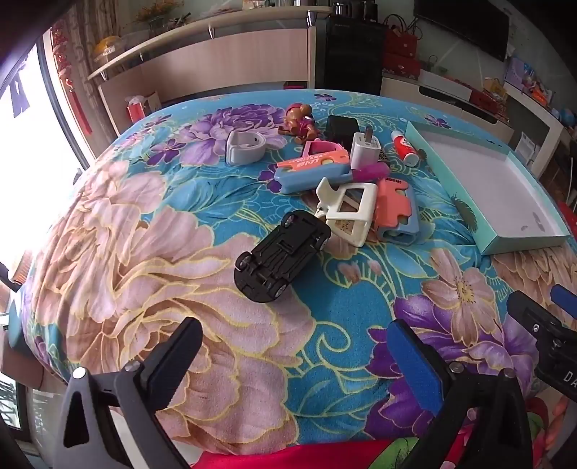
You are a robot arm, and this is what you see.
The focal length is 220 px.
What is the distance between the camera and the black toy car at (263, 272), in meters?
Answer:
0.139 m
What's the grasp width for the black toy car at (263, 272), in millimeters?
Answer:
34 mm
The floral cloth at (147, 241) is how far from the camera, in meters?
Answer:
0.178 m
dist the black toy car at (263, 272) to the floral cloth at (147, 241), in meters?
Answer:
0.129 m
